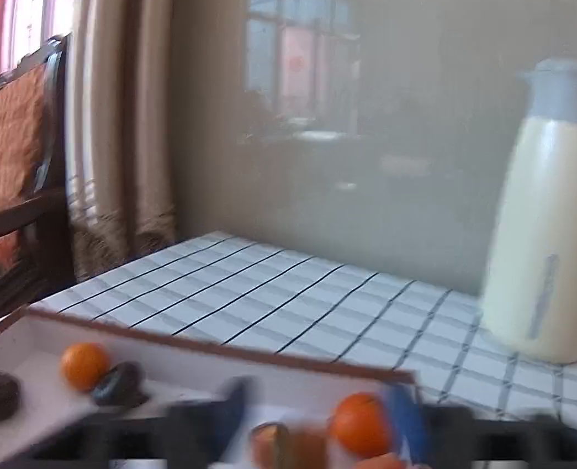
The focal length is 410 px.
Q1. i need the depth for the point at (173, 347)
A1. 28.4 cm.

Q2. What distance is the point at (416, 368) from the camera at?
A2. 32.7 cm.

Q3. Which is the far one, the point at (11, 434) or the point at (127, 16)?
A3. The point at (127, 16).

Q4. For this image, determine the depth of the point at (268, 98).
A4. 59.6 cm.

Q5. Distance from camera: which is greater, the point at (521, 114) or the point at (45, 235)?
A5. The point at (45, 235).

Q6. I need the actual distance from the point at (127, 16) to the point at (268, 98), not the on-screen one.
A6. 29.6 cm.

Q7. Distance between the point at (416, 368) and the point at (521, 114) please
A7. 31.2 cm.

